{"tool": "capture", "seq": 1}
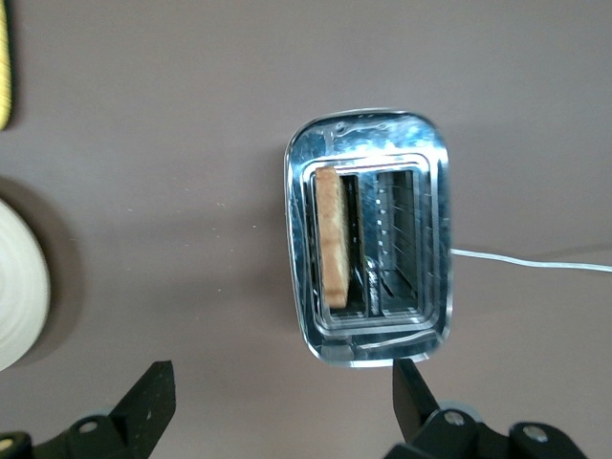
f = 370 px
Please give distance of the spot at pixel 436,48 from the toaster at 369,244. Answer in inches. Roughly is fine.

approximately 12 in

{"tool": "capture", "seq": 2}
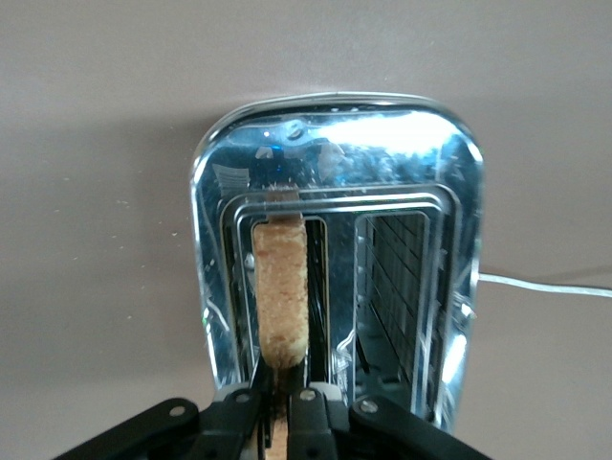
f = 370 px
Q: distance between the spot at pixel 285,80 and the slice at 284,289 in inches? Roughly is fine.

approximately 10 in

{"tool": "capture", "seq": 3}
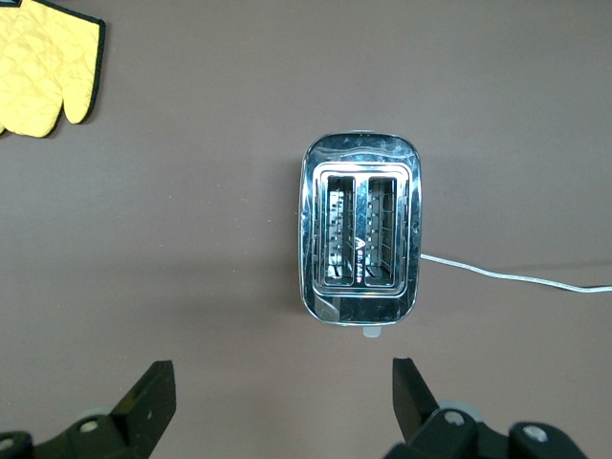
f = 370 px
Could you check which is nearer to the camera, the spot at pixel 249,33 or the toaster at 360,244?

the toaster at 360,244

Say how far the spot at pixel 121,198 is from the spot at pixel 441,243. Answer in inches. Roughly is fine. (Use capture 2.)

approximately 12 in

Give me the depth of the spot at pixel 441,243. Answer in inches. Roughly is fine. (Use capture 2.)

approximately 8 in

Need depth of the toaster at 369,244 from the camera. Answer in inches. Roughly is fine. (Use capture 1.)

approximately 14 in

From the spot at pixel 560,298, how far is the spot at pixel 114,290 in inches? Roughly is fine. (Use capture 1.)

approximately 26 in

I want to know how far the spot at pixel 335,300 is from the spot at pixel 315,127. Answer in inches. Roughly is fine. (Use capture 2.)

approximately 4 in

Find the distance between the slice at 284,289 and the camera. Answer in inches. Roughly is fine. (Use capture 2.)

approximately 6 in

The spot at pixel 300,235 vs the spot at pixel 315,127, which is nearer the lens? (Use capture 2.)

the spot at pixel 300,235

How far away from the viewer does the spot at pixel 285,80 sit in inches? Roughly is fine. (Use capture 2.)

approximately 13 in

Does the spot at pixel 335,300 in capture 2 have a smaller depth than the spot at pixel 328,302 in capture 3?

yes

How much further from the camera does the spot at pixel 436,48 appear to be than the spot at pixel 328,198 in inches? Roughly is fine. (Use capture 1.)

approximately 7 in

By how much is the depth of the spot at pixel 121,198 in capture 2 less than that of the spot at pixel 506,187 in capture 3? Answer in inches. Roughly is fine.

11 in

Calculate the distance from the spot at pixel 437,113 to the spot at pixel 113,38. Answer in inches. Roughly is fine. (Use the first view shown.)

approximately 18 in

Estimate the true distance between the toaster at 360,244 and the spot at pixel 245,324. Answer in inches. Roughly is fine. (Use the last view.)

approximately 12 in

